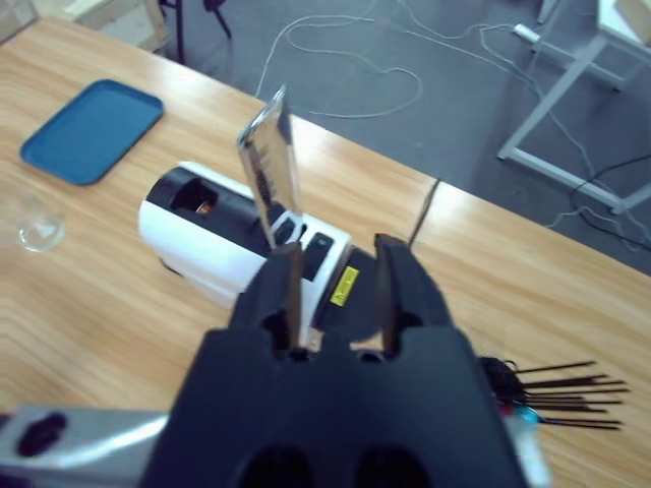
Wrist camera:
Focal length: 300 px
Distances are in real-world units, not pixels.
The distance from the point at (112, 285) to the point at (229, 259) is 29.7 centimeters.
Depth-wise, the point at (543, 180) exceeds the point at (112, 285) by 122.4 centimeters.
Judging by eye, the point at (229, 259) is 28.1 centimeters from the camera.
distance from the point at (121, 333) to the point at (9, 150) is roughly 43.0 centimeters
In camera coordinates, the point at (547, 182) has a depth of 167.9 centimeters.
